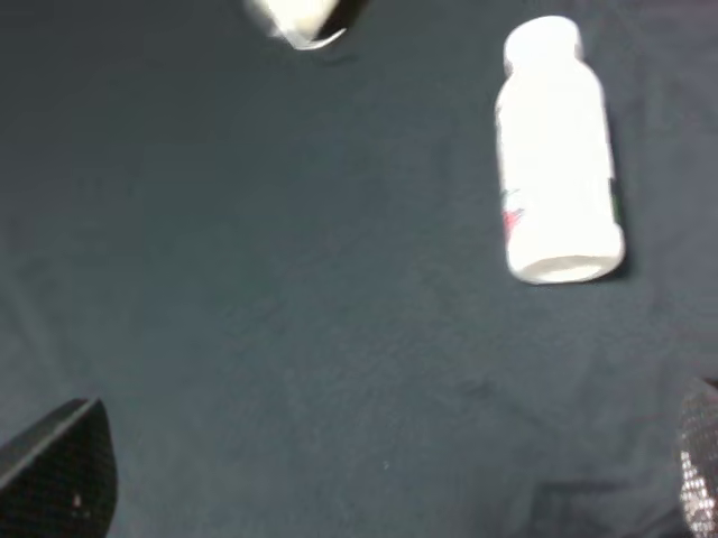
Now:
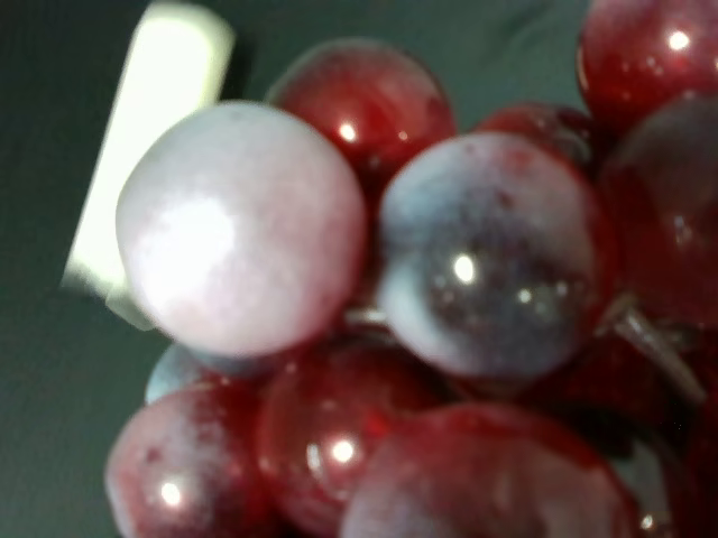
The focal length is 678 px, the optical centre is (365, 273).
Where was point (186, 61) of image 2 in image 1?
out of view
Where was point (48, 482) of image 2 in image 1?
[184, 180]
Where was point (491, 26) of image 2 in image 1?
out of view
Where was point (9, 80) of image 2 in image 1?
out of view
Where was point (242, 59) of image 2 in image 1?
out of view
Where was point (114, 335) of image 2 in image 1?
[262, 84]
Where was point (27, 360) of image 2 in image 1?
[190, 89]
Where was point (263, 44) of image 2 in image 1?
out of view
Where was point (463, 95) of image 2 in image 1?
out of view
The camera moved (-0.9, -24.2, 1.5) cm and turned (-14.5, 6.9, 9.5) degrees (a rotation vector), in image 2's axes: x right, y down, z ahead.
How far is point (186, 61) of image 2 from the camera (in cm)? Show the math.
In image 1: out of view, so can't triangulate
Estimated depth ≈ 37.4 cm
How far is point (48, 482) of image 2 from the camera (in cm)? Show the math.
In image 1: (184, 180)
Lens distortion: small
Corrected for the turn = (184, 180) rotated by (14.5, -6.9, -9.5) degrees = (48, 30)
Shift in y = 30 - 482 = -452 px
Pixels from centre = 30 - 273 = -243 px
Depth = (focal length * move down - pixels from centre * move ahead) / shift = (678 * (-24.2) - (-243) * 1.5) / (-452) = (-16407.6 - (-364.5)) / (-452) = -16043.1 / (-452) = 35.5 cm
